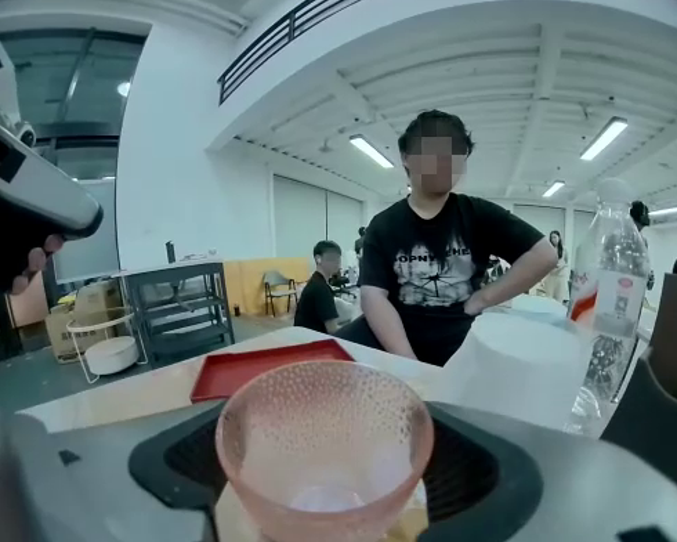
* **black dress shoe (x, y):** black dress shoe not visible
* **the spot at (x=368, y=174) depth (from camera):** 469 centimetres
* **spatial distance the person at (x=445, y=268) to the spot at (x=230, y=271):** 302 centimetres
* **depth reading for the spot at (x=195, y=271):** 131 centimetres
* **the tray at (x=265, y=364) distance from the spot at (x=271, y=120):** 317 centimetres
